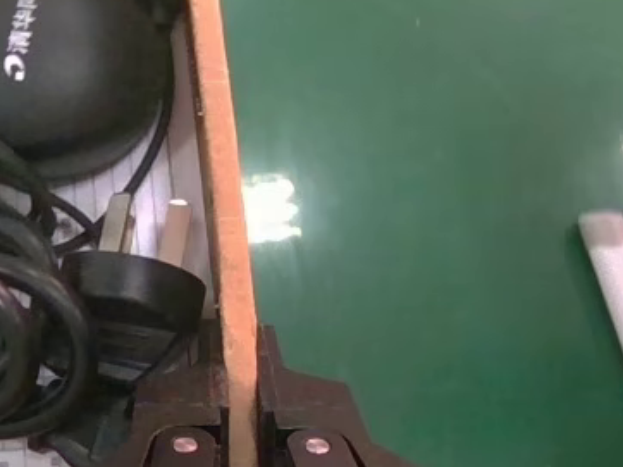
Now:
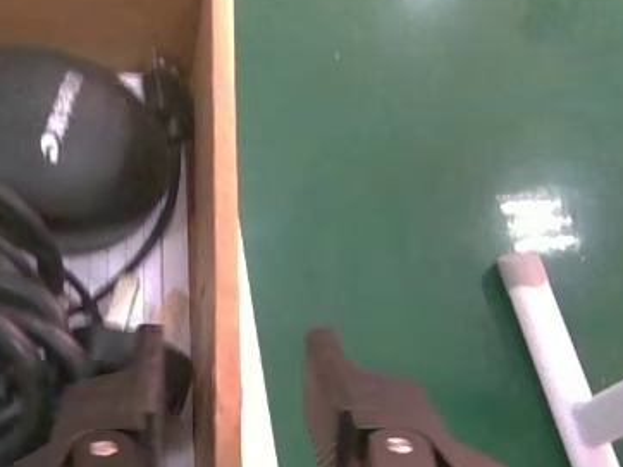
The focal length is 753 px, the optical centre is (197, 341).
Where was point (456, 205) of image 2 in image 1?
[539, 166]
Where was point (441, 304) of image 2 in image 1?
[520, 265]
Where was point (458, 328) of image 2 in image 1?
[537, 288]
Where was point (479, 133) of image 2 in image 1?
[565, 91]
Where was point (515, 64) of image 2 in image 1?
[607, 16]
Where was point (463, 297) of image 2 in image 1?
[543, 257]
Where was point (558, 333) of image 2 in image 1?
out of view
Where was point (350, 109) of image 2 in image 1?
[431, 75]
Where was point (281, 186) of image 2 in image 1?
[361, 157]
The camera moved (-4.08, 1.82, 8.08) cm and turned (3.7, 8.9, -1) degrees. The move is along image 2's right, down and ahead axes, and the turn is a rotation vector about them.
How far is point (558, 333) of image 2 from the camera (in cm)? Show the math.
Match in image 1: out of view, so can't triangulate
Estimated depth: about 90.6 cm
